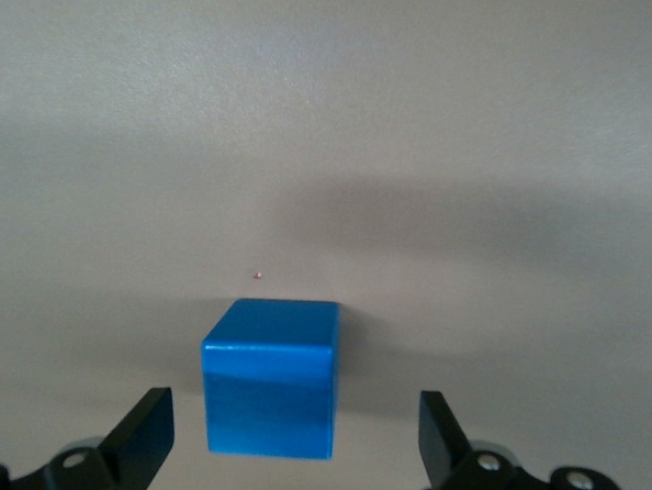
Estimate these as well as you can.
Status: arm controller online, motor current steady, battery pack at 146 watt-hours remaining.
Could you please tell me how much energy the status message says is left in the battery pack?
The battery pack has 146 watt-hours remaining.
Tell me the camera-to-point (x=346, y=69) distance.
6.9 in
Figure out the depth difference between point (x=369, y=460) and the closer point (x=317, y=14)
1.8 in
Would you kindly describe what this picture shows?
A blue cube sits on a plain, pale grey surface, with two black gripper fingers reaching in from the bottom corners.
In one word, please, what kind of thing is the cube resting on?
Surface
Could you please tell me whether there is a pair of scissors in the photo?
No, there isn't.
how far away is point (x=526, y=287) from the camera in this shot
7.5 in
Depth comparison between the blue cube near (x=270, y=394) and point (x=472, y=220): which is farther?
point (x=472, y=220)
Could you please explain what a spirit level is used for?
A spirit level is used to check whether a surface is perfectly horizontal or vertical.
